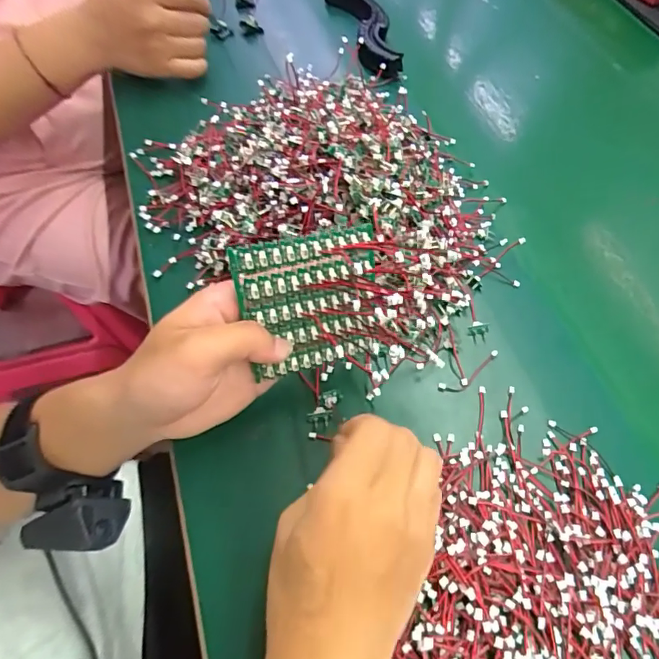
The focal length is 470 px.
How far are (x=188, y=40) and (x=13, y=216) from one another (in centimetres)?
33.3

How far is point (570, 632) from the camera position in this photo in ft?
0.793

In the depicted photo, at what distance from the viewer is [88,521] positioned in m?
0.303

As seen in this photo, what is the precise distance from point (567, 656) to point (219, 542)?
20.5 cm

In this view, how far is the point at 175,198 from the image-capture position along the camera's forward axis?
1.419 feet

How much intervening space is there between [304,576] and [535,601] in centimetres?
13.8

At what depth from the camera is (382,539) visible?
20.9 cm

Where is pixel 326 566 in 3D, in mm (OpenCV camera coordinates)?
(1, 103, 207)

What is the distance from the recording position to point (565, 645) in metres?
0.239

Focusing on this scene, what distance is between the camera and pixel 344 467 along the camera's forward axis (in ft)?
0.737

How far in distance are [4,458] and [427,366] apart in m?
0.268

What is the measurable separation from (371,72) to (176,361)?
1.397 ft

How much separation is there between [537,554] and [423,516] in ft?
0.309

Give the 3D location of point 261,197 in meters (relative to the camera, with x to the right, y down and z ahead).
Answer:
(-0.049, -0.103, 0.383)

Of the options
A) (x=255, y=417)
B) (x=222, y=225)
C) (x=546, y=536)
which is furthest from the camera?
(x=222, y=225)

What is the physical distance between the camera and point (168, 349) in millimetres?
259

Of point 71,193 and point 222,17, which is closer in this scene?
point 222,17

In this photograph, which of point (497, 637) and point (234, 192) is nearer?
point (497, 637)

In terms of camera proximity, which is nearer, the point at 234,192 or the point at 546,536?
the point at 546,536

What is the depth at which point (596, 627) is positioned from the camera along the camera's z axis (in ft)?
0.789

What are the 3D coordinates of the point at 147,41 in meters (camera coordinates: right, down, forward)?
(-0.170, -0.279, 0.490)

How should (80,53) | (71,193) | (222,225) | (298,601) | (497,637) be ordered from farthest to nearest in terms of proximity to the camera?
(71,193), (80,53), (222,225), (497,637), (298,601)

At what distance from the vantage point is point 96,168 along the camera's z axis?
674 mm
